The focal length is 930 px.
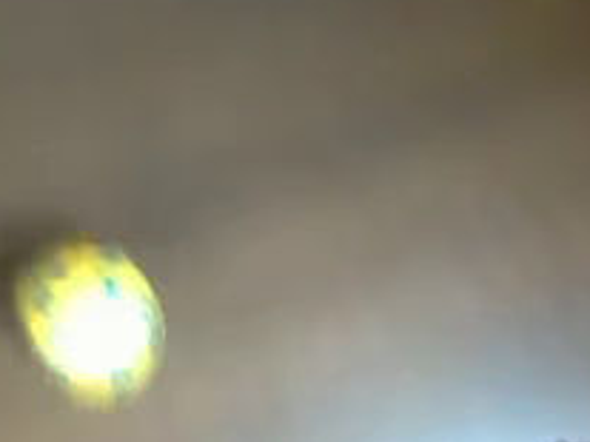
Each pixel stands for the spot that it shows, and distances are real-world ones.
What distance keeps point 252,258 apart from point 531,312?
0.16m

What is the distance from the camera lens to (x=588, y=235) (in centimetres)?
56.3

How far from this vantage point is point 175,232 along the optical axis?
0.50 meters

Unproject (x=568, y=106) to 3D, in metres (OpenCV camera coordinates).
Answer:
(0.154, -0.067, 0.571)

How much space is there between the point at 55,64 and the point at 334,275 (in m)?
0.19

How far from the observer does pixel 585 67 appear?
1.893ft

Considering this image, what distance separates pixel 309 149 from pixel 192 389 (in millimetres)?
146

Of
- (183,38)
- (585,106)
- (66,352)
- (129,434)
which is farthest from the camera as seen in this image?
(585,106)

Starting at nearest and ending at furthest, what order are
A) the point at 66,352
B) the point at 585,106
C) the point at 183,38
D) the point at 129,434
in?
the point at 66,352
the point at 129,434
the point at 183,38
the point at 585,106

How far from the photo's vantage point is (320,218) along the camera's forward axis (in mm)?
524

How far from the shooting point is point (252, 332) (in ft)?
1.66

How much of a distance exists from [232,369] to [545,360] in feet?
0.57

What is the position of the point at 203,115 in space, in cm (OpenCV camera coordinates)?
(-5.2, -5.9, 51.5)

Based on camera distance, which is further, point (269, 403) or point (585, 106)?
point (585, 106)

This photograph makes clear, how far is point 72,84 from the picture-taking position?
498 millimetres

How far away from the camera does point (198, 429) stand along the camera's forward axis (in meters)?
0.49

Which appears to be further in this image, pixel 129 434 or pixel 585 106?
pixel 585 106

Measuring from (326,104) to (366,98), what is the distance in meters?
0.02

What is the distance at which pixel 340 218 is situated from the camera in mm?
527

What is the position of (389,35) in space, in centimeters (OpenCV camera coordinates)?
(5.2, -10.8, 54.9)

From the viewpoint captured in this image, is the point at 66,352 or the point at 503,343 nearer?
the point at 66,352

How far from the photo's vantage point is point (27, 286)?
1.556 feet

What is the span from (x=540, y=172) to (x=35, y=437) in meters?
0.32
